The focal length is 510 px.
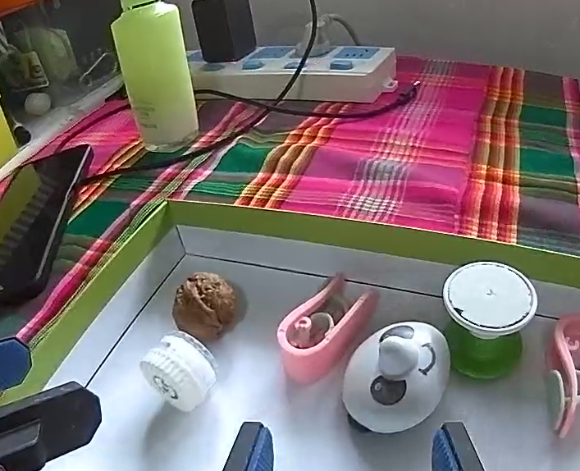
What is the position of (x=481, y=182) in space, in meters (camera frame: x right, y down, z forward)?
(0.110, -0.033, 0.279)

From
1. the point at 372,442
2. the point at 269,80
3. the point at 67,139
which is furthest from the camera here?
the point at 67,139

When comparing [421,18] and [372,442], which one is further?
[421,18]

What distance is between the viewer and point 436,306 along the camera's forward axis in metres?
0.206

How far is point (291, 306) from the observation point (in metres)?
0.222

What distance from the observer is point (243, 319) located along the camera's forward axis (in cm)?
22.1

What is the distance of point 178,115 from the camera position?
362mm

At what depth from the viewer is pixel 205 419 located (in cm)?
18.3

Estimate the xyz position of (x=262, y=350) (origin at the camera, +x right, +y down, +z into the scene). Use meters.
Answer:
(-0.012, 0.047, 0.205)

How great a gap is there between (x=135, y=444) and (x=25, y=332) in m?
0.109

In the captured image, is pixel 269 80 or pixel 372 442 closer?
pixel 372 442

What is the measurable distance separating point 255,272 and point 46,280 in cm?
12.9

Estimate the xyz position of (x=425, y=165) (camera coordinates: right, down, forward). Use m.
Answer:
(0.082, -0.045, 0.302)

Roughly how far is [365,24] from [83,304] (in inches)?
18.51

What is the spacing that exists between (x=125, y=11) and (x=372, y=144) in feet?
0.654

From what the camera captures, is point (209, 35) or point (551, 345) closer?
point (551, 345)

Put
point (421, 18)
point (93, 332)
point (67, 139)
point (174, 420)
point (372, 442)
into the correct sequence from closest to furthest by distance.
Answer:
point (372, 442), point (174, 420), point (93, 332), point (67, 139), point (421, 18)

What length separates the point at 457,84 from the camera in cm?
40.7

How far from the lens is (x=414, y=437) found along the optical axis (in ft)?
0.531

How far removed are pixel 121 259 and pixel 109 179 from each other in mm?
159

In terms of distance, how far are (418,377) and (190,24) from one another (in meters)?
0.607

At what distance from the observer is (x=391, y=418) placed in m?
0.154

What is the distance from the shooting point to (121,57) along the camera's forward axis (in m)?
0.340
